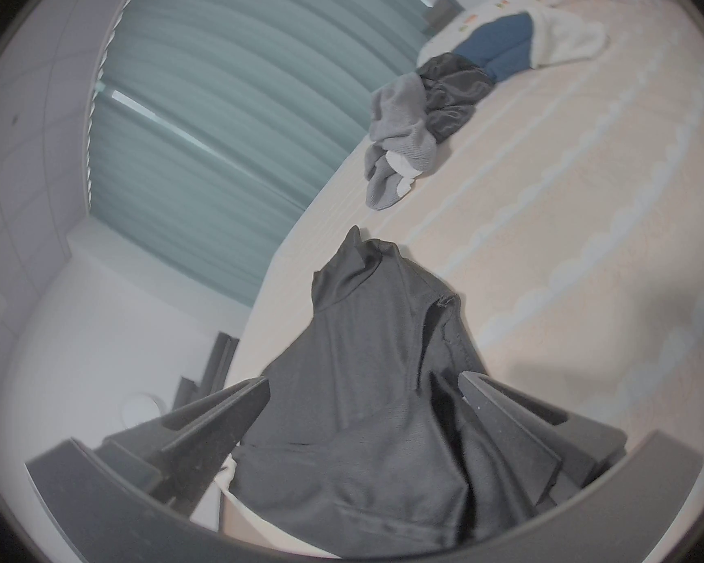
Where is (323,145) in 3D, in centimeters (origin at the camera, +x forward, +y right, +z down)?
(116.1, -18.3, -84.6)

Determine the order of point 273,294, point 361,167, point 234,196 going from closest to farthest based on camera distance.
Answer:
point 361,167 → point 273,294 → point 234,196

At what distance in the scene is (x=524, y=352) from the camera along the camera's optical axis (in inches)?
4.06

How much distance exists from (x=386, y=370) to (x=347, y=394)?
5.8 centimetres

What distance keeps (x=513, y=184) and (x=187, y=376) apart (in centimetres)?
272.8

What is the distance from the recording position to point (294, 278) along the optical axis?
0.65 m

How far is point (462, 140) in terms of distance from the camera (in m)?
0.25

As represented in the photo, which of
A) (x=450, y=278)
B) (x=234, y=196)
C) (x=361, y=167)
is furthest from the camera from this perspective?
(x=234, y=196)

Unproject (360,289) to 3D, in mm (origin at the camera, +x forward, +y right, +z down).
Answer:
(273, 11, 10)

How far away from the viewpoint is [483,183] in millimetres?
186

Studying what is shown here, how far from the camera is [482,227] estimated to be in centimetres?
16.8

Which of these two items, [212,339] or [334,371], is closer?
[334,371]

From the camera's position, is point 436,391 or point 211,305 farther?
point 211,305

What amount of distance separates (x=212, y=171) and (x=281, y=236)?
2.457ft

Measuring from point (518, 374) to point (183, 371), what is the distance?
2680 millimetres

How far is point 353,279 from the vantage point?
29.1 centimetres

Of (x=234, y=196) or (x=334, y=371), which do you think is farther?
(x=234, y=196)

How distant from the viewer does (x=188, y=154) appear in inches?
43.95

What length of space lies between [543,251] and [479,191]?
103mm

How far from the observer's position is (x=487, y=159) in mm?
193

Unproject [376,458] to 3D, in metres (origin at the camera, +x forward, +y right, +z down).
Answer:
(0.142, 0.019, 0.145)

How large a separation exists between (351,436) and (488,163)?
12.57 inches

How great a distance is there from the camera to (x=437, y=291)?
17.0 centimetres
